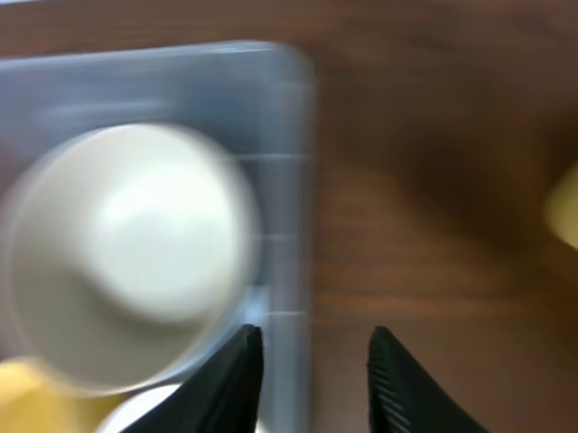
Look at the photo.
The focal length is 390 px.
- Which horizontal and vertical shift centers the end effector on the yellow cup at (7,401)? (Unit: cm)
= left 19.1, down 13.6
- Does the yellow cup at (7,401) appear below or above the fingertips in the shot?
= below
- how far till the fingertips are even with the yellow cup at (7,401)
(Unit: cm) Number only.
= 9.9
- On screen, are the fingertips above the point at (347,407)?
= yes
